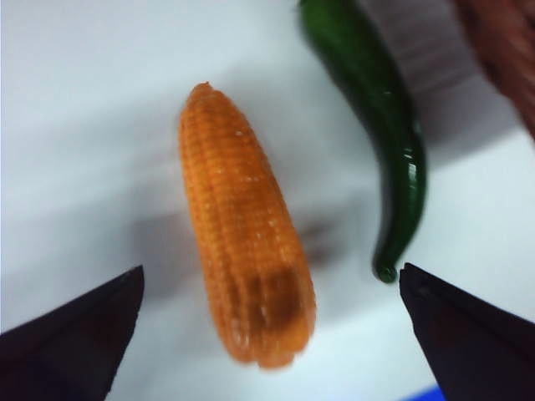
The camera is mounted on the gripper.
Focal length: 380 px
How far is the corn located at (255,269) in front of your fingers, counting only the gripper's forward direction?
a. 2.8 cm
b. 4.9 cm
a
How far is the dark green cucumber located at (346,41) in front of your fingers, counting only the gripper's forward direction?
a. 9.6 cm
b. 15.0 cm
a
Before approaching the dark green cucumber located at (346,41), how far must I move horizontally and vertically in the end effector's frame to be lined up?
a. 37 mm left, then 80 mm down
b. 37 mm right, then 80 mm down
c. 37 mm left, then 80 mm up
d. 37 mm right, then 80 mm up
d
